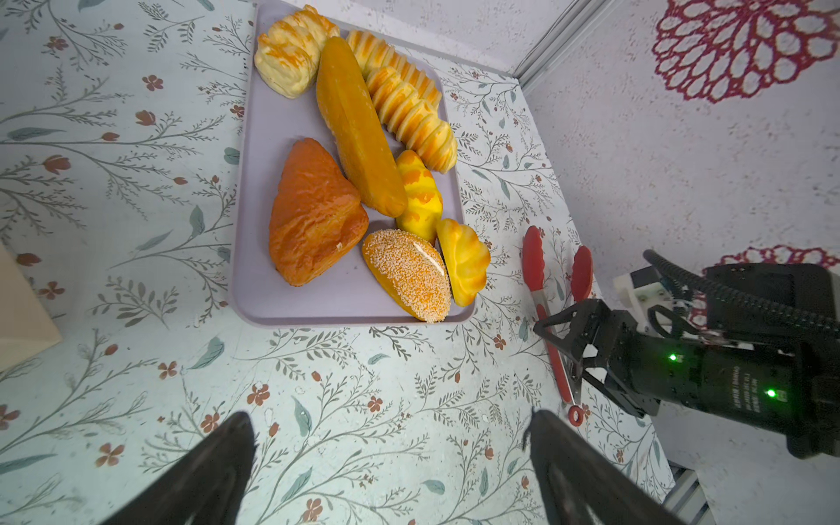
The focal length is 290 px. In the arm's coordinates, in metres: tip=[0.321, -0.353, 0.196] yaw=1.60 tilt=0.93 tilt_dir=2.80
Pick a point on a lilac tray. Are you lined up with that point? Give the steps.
Lilac tray: at (268, 118)
Going straight down, the gripper lands at: (294, 403)
Gap right in the picture ~ -0.059 m
Gap up in the picture ~ 0.268 m
Picture right, in the arm's axes = (cos(yaw), sin(yaw)) = (cos(1.60), sin(1.60)) = (-0.029, 1.000)
Picture up, in the arm's axes = (-sin(yaw), cos(yaw)) = (-1.000, -0.029)
Move = gap right * picture right + gap up * picture up = -0.059 * (-0.029, 1.000) + 0.268 * (-1.000, -0.029) = (-0.266, -0.067) m
Target = tip + move = (0.321, -0.353) + (-0.266, -0.067) = (0.055, -0.420) m
Length of the move = sqrt((-0.266)**2 + (-0.067)**2) = 0.274 m
Lined up (within 0.02 m)? 0.274 >= 0.02, so no
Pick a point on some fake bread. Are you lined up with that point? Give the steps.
Fake bread: at (354, 123)
Going straight down, the gripper lands at: (294, 403)
Gap right in the picture ~ 0.021 m
Gap up in the picture ~ 0.248 m
Picture right, in the arm's axes = (cos(yaw), sin(yaw)) = (cos(1.60), sin(1.60)) = (-0.029, 1.000)
Picture up, in the arm's axes = (-sin(yaw), cos(yaw)) = (-1.000, -0.029)
Move = gap right * picture right + gap up * picture up = 0.021 * (-0.029, 1.000) + 0.248 * (-1.000, -0.029) = (-0.249, 0.014) m
Target = tip + move = (0.321, -0.353) + (-0.249, 0.014) = (0.072, -0.339) m
Length of the move = sqrt((-0.249)**2 + 0.014**2) = 0.249 m
Lined up (within 0.02 m)? 0.249 >= 0.02, so no
